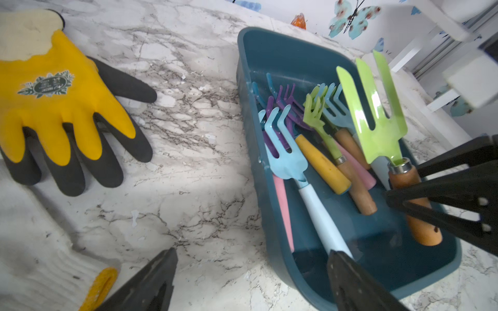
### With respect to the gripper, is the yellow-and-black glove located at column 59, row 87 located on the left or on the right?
left

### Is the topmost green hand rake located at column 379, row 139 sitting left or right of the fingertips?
right

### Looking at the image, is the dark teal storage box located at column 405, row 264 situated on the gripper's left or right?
right

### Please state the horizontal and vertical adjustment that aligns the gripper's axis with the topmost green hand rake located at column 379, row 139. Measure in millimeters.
120 mm right, then 29 mm up

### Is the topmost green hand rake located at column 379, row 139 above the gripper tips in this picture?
yes

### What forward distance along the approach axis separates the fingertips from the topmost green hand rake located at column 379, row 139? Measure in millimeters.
about 90 mm

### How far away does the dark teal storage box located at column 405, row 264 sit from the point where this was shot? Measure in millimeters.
about 204 mm

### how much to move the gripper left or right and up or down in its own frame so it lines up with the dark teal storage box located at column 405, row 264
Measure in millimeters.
181 mm right, then 109 mm down

